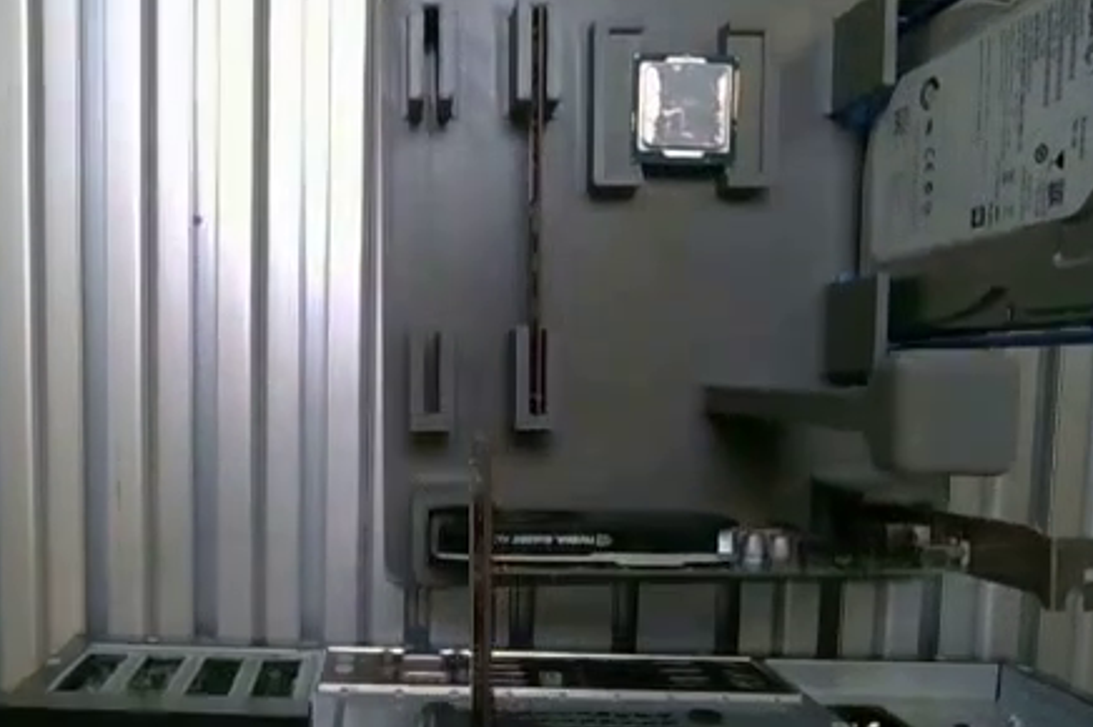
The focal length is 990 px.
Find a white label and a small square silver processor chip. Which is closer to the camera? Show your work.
White label: at (991, 141), depth ~ 27.7 cm
Small square silver processor chip: at (685, 91), depth ~ 33.4 cm
Depths: 27.7 < 33.4
Closer to the camera: white label
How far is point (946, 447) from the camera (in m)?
0.223
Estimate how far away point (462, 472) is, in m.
0.354
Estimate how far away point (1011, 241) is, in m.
0.269
